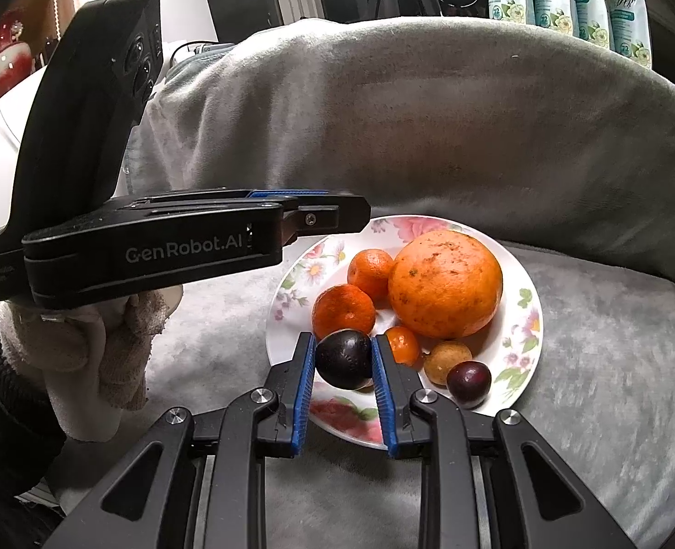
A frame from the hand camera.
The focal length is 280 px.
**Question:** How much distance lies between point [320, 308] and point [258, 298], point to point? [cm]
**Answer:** about 8.6 cm

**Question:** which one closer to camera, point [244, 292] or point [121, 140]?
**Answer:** point [121, 140]

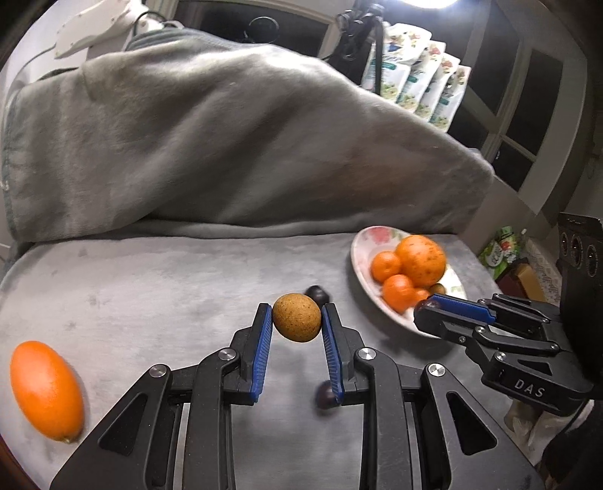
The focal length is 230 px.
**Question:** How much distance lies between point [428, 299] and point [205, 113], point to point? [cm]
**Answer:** about 23.4 cm

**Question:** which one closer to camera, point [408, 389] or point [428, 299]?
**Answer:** point [408, 389]

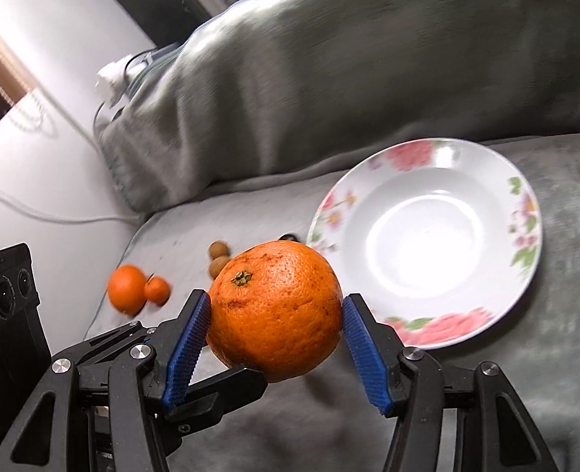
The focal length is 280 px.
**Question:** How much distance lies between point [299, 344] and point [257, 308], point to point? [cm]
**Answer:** about 2.2 cm

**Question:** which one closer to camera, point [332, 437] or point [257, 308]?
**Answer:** point [257, 308]

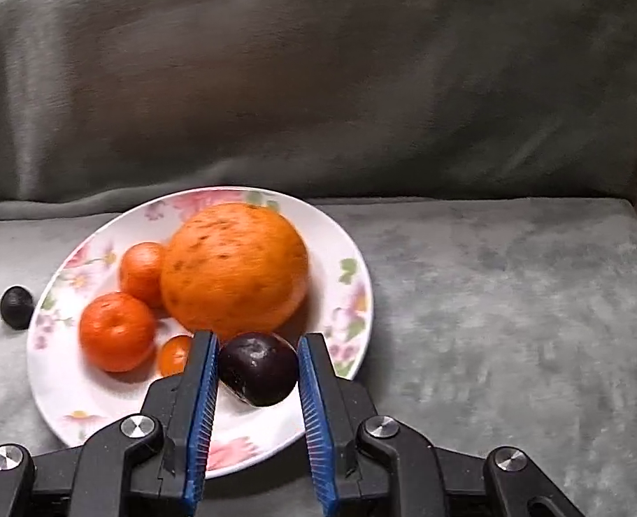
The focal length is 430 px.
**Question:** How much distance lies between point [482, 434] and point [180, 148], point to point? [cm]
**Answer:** about 25.1 cm

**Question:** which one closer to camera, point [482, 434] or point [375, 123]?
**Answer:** point [482, 434]

